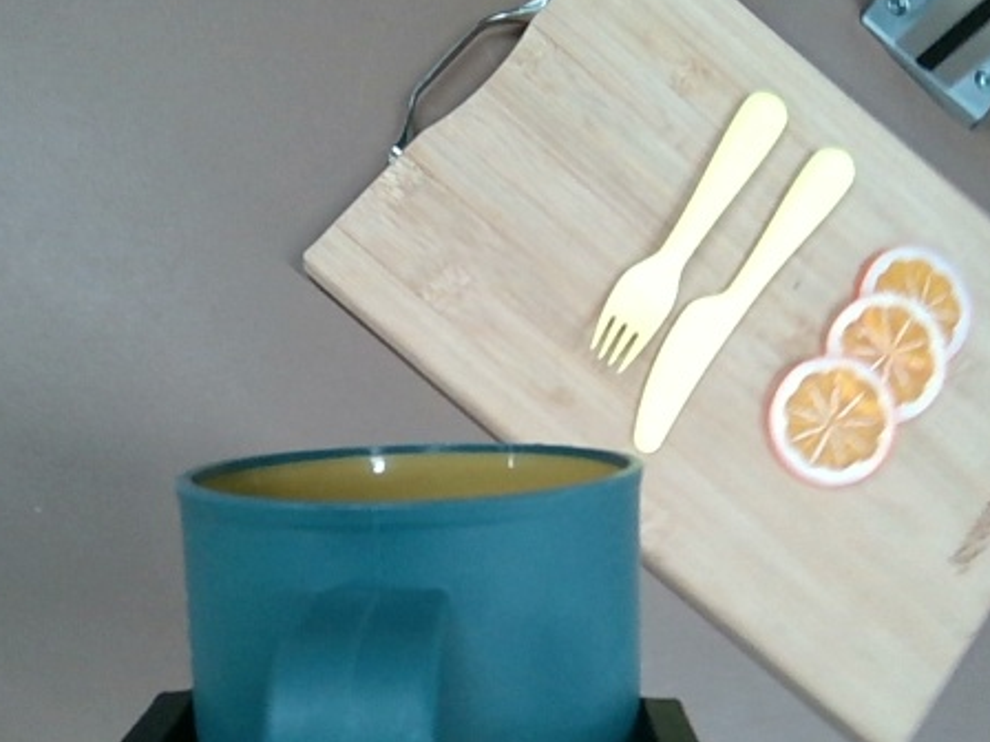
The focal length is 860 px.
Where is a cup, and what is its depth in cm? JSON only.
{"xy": [414, 612], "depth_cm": 10.5}
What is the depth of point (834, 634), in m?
0.363
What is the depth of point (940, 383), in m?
0.385
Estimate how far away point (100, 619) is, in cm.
33.3
